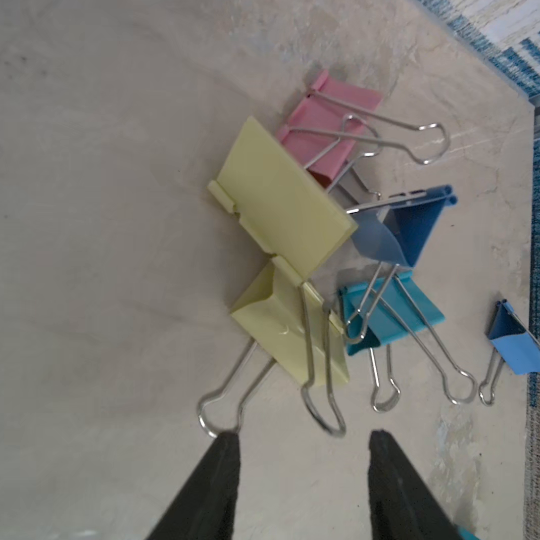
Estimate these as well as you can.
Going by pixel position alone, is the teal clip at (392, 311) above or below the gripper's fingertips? above
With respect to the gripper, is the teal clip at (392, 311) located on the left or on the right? right
